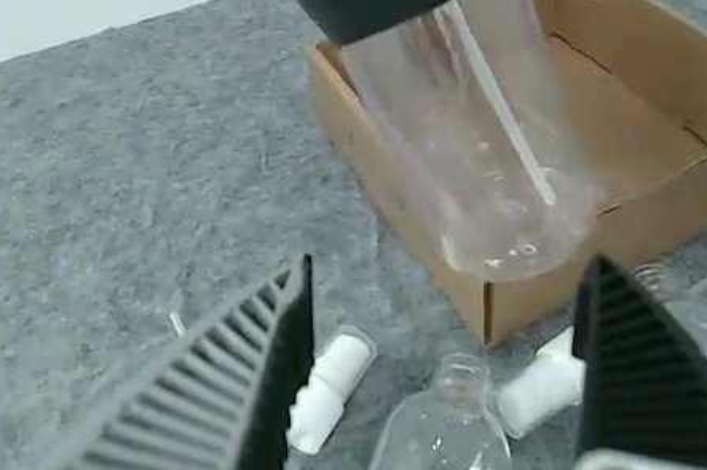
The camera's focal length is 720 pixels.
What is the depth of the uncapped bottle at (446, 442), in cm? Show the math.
Actual size ≈ 4.1 cm
Edges: (379, 442), (508, 442)
Size in the image = 508 − 379 = 129 px
Distance from the camera = focal length × actual size ÷ size in the image = 720 × 4.1 ÷ 129 = 22.9 cm
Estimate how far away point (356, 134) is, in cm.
27.9
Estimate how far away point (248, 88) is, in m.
0.360
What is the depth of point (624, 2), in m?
0.311
